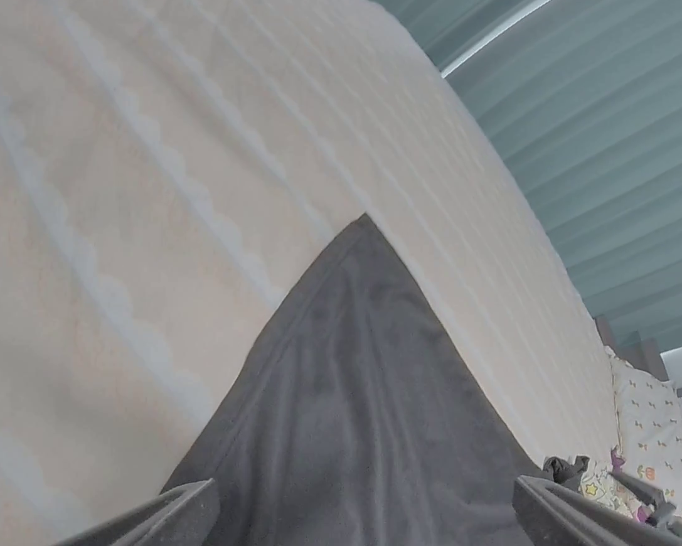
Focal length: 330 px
If you measured from the camera, would the spot at [383, 508] or the spot at [433, 320] be closer?
Answer: spot at [383, 508]
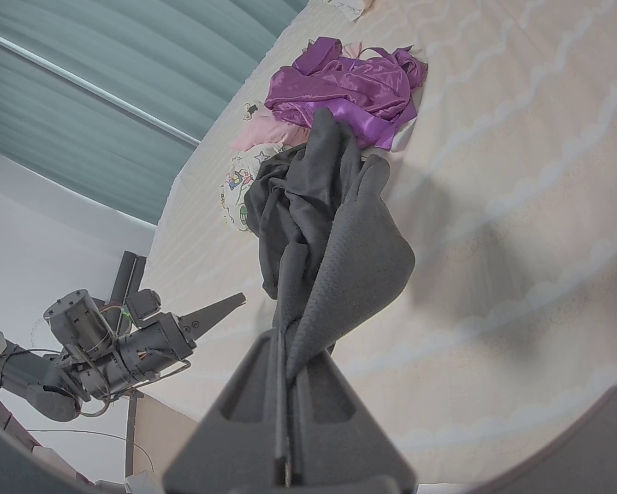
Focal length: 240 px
If you measured from the camera, would the spot at [466, 316] or the spot at [435, 47] be closer?
Answer: spot at [466, 316]
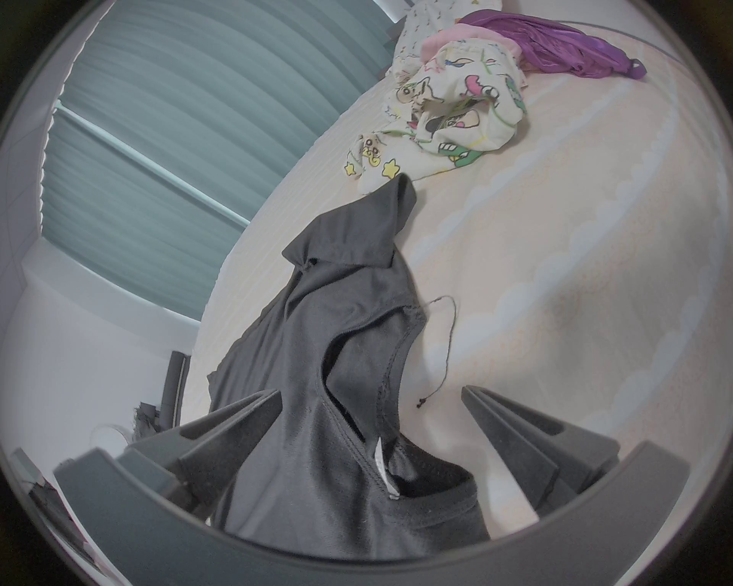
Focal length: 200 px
If you measured from the camera, would the spot at [438, 419] or the spot at [233, 236] be closer?
Answer: spot at [438, 419]
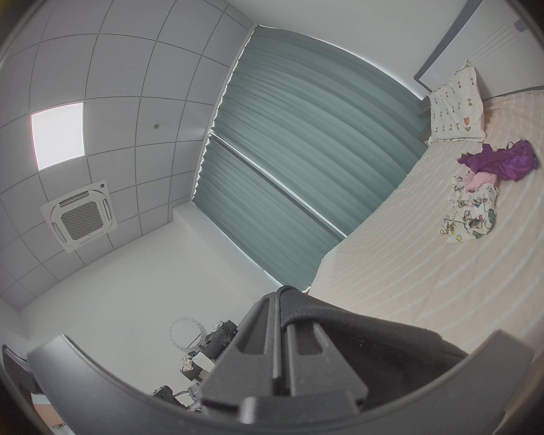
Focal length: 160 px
If you measured from the camera, would the spot at [320, 73] or the spot at [296, 227] be closer?
Answer: spot at [320, 73]
